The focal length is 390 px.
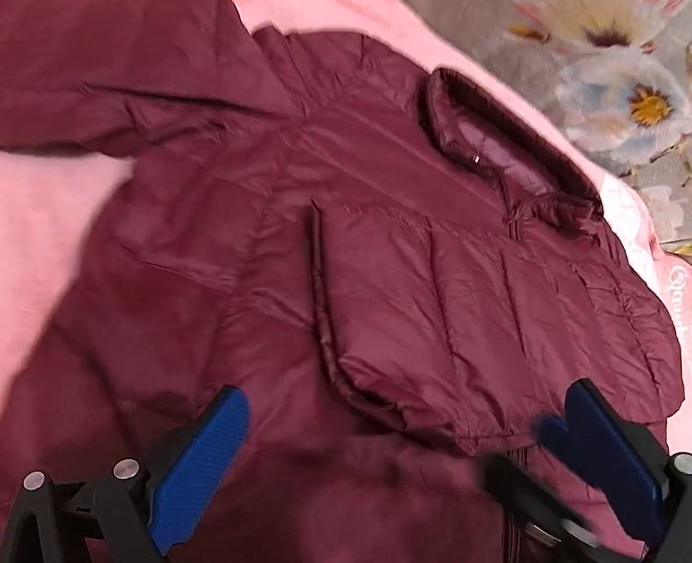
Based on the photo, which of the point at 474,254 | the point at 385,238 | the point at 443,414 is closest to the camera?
the point at 443,414

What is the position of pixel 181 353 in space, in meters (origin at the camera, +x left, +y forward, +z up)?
(0.067, 0.145, -0.029)

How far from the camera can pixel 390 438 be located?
0.535ft

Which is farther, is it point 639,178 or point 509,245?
point 639,178

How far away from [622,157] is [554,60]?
20.0cm

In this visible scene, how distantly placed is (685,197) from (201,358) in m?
0.687

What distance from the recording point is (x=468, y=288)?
9.23 inches

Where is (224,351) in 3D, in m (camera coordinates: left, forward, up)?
(0.050, 0.153, -0.028)

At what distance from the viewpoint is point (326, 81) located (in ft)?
0.872

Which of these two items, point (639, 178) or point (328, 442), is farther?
point (639, 178)

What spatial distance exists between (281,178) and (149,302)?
101 millimetres

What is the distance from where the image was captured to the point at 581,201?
307 mm

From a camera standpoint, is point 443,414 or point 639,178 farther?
point 639,178

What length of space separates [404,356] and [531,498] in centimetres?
9.3

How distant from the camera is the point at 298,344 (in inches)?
6.63

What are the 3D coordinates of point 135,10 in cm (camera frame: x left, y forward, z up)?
(16.3, 19.9, 19.0)

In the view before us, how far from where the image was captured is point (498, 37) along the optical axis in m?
0.383

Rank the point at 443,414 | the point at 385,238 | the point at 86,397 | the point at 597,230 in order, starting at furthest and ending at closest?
the point at 597,230 → the point at 385,238 → the point at 443,414 → the point at 86,397

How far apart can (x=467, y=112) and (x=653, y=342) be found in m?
0.294

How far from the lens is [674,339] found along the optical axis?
0.295m

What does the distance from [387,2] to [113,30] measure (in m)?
0.325

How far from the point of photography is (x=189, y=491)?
0.248 ft

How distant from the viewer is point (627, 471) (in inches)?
2.41
